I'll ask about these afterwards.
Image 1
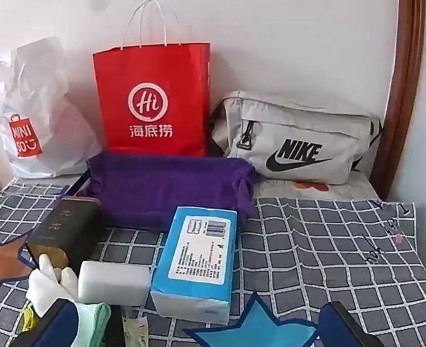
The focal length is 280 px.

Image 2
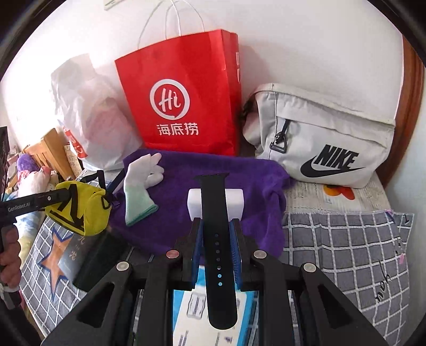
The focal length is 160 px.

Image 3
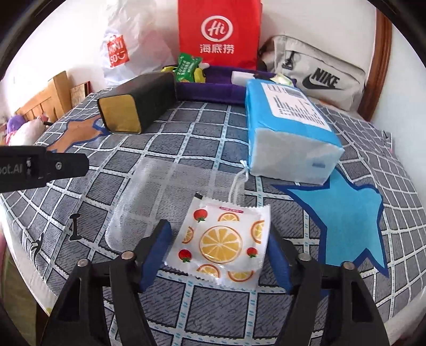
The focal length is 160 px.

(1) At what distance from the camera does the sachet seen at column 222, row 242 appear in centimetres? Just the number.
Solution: 10.9
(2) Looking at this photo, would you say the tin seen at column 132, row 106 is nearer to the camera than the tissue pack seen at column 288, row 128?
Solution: No.
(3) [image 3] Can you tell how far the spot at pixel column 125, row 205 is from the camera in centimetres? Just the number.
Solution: 12.9
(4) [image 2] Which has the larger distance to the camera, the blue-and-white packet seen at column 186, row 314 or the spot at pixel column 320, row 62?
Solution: spot at pixel column 320, row 62
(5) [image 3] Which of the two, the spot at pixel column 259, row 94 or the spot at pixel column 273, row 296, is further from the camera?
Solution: spot at pixel column 259, row 94
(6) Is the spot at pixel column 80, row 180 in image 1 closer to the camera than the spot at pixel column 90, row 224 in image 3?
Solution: No.
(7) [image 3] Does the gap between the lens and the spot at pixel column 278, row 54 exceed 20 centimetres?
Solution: Yes.
